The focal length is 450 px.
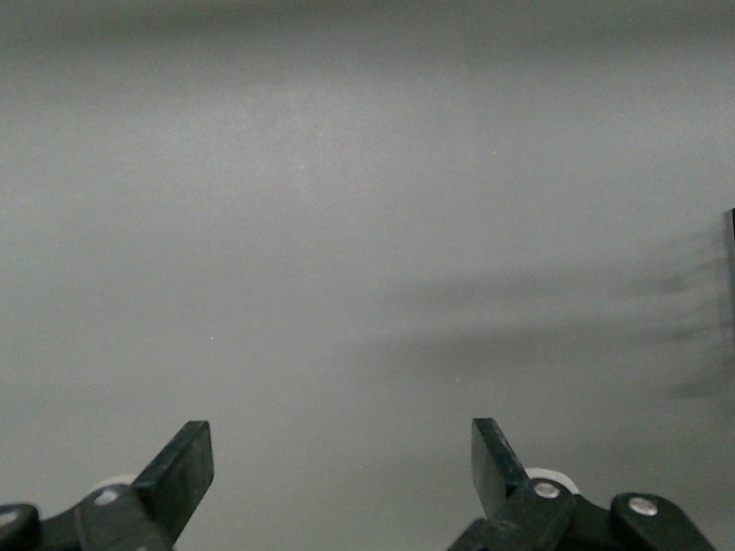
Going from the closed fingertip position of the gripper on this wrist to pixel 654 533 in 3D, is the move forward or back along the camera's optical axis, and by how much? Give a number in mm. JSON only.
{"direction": "back", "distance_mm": 77}

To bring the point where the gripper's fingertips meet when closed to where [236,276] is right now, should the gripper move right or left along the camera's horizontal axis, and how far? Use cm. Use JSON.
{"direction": "left", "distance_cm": 16.2}

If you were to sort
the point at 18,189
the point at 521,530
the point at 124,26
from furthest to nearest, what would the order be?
the point at 18,189 → the point at 124,26 → the point at 521,530

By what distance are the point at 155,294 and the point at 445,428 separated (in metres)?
0.422

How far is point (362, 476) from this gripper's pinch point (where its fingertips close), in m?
0.499

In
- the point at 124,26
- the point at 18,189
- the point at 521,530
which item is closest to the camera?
the point at 521,530

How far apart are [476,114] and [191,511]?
1.650 feet

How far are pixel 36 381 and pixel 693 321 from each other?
2.873ft

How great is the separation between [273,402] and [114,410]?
225 millimetres

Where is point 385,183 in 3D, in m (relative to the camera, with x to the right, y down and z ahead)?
(0.017, -0.118, 0.541)

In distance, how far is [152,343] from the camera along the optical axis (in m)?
0.590

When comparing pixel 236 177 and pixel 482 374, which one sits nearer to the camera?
pixel 236 177

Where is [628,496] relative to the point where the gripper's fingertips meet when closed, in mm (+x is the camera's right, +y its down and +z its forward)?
(69, -13, -64)

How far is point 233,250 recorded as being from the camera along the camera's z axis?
0.563 metres

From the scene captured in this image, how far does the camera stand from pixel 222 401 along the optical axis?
0.602 meters

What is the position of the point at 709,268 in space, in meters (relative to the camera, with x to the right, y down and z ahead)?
(0.420, -0.015, 0.547)

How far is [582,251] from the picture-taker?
54.9 cm

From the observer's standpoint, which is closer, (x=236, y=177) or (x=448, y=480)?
(x=236, y=177)

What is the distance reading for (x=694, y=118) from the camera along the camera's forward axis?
0.515m

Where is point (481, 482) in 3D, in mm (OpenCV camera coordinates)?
(35, 63, 139)

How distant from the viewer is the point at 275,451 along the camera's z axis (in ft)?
2.014

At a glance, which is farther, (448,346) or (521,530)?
(448,346)

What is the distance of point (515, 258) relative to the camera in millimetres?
553

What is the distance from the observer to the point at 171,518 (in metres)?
0.124

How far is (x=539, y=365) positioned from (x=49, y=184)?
0.665m

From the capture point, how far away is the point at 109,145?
0.543 meters

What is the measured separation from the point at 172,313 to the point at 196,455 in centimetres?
48.8
